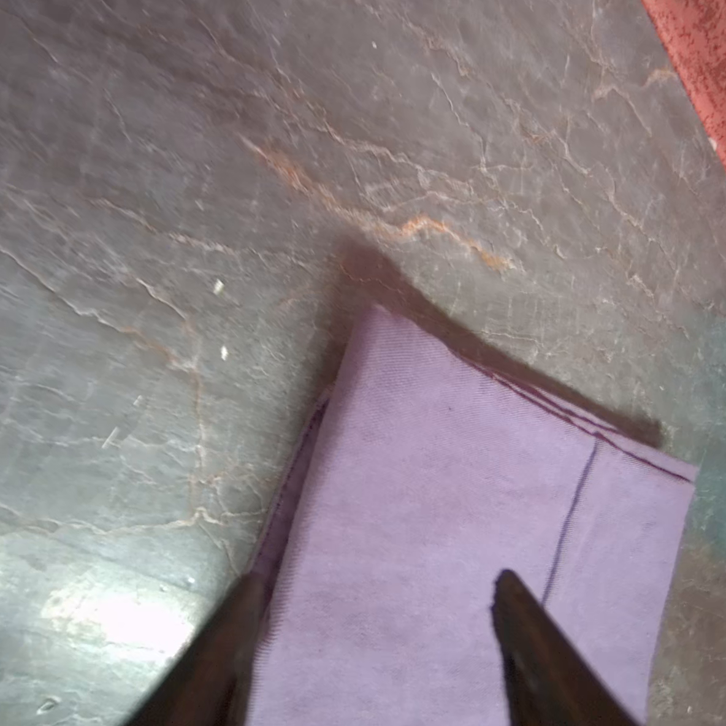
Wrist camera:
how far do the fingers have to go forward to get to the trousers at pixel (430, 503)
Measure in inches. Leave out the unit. 4.1
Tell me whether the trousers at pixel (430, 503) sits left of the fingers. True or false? False
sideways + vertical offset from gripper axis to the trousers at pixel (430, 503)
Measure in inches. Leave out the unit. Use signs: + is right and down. [1.1, 3.0]
